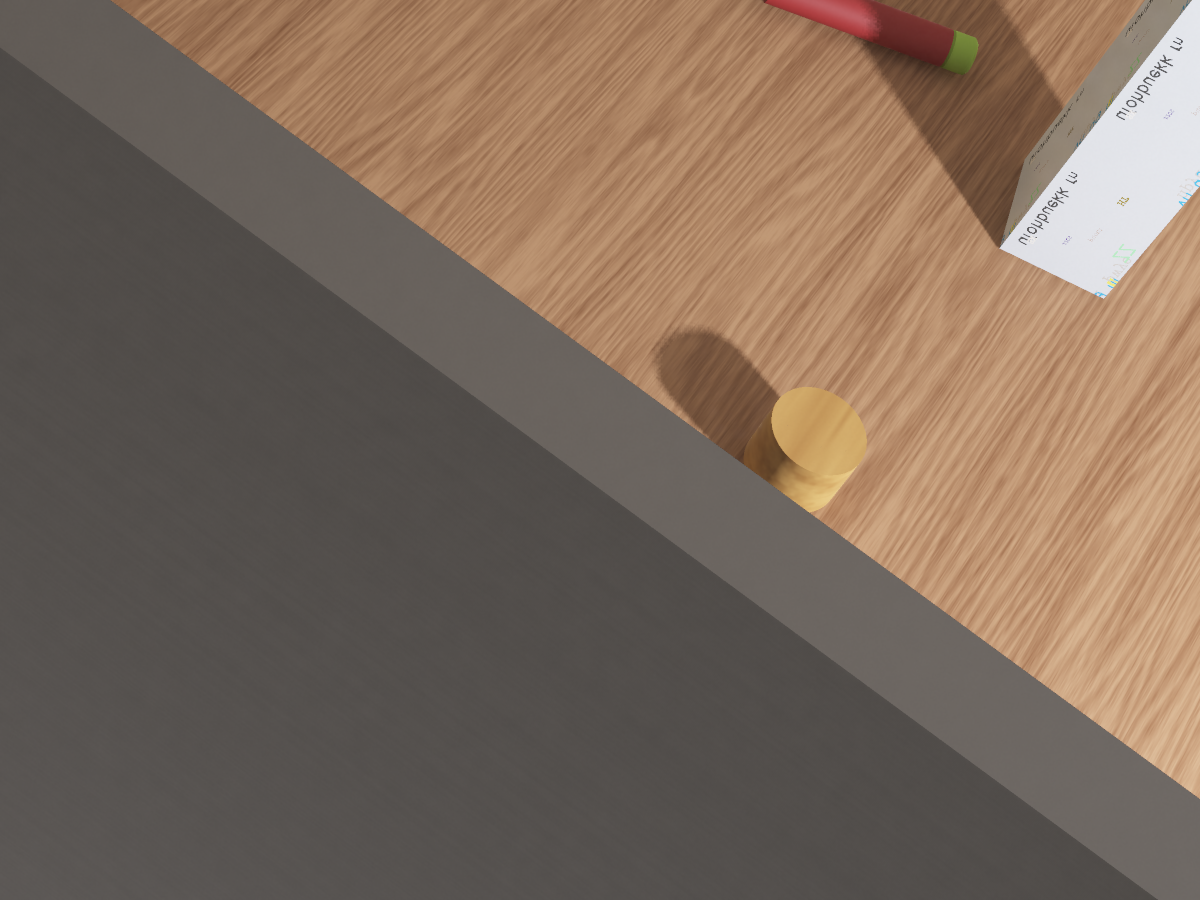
Depth of the cylinder near column 807, row 446 from the viewer?
a) 536 mm
b) 834 mm
Answer: b
State how much farther from the camera point column 760, row 37 is than point column 406, row 364.
a) 537 mm
b) 1103 mm
c) 2268 mm
d) 4663 mm
Answer: a
Point column 1184, row 81 or point column 1101, row 41, which one's closer?
a) point column 1184, row 81
b) point column 1101, row 41
Answer: a
Estimate the distance from the camera to point column 1136, row 334.
a) 2034 mm
b) 936 mm
Answer: b
If you measured straight from point column 1101, row 41 to the cylinder near column 807, row 446 with a ruler, what would you get?
a) 259 mm
b) 1032 mm
c) 130 mm
d) 517 mm
Answer: a
